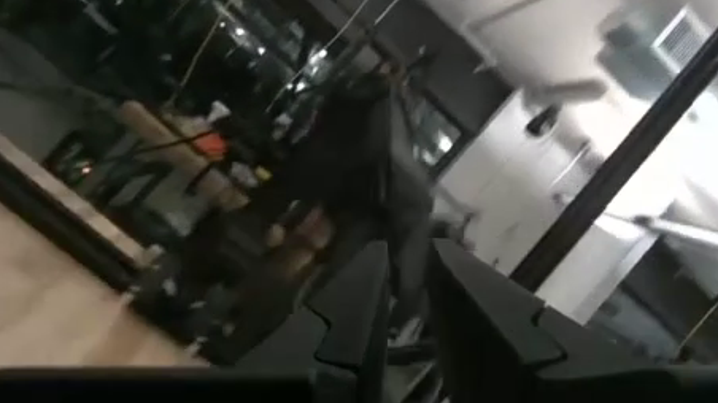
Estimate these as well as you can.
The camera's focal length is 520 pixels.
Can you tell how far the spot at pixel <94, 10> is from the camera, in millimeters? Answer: approximately 4294 millimeters
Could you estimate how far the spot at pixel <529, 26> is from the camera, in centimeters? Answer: approximately 357.5 centimeters
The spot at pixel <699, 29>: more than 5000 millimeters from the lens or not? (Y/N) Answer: N
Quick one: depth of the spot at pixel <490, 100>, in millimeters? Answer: approximately 4371 millimeters
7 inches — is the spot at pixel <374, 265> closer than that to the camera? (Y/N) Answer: Y
